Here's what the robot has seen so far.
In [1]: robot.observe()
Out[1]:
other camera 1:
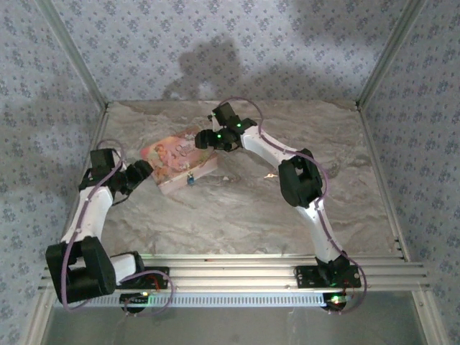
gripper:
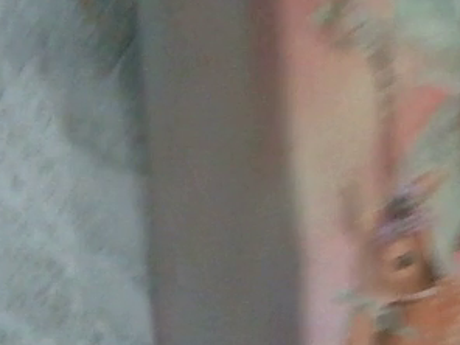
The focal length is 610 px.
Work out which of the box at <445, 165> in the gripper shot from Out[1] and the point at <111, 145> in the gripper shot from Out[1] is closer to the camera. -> the box at <445, 165> in the gripper shot from Out[1]
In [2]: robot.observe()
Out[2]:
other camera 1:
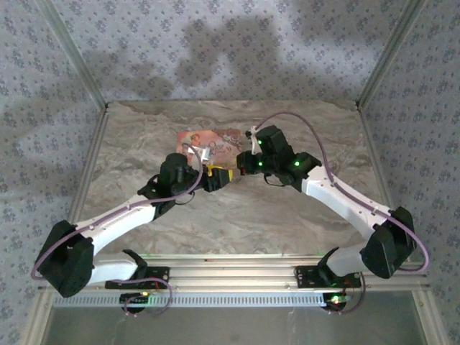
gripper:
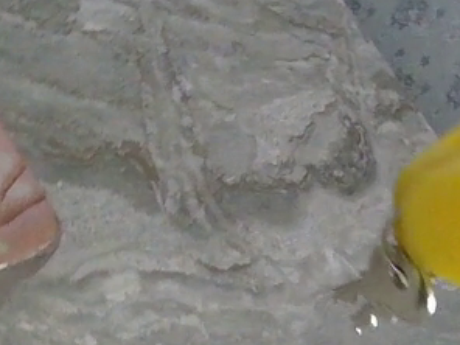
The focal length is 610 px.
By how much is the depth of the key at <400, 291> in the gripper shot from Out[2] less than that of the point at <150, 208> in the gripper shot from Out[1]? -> 88 millimeters
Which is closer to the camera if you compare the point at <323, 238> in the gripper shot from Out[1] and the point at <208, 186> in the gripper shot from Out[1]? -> the point at <323, 238> in the gripper shot from Out[1]
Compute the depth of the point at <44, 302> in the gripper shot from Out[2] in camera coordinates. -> 291 millimeters
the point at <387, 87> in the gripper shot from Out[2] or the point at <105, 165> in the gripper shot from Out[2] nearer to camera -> the point at <105, 165> in the gripper shot from Out[2]
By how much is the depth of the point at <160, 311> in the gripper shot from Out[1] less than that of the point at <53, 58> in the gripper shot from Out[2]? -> 190 millimeters
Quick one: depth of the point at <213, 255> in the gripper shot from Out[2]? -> 369 millimeters
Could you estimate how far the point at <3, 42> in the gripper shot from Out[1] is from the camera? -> 182 millimeters
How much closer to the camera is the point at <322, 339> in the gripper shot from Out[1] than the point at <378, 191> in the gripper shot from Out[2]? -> 393 millimeters
